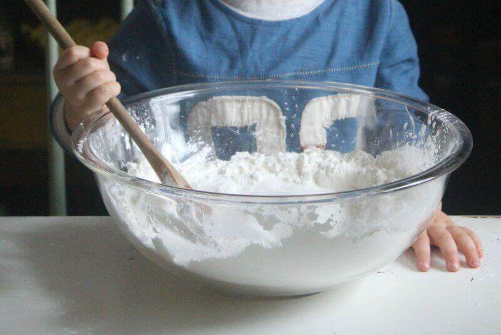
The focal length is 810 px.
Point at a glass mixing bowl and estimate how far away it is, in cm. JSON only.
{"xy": [278, 219], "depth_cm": 54.5}
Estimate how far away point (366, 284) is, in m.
0.64
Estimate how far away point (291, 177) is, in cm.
75.4
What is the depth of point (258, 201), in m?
0.53
